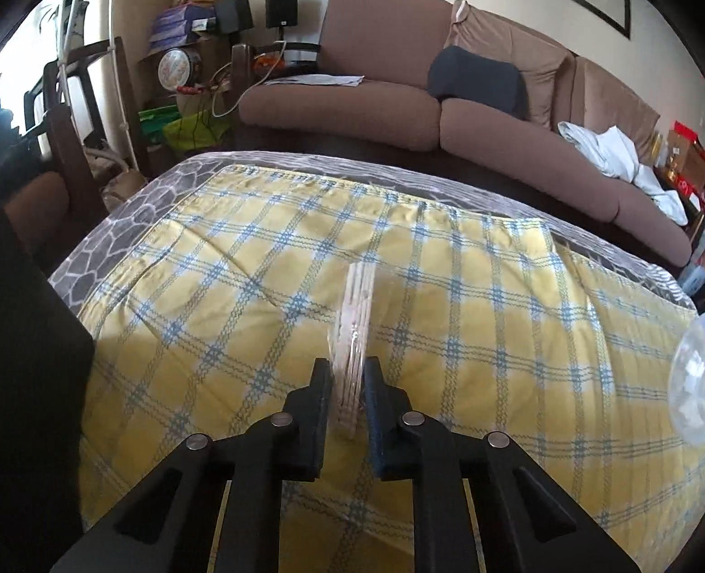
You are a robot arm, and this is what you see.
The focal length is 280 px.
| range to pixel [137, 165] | 30.0 in |
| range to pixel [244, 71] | 25.9 in |
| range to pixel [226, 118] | 31.7 in |
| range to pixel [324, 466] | 3.9 in |
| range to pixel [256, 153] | 11.9 in |
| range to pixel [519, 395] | 4.9 in |
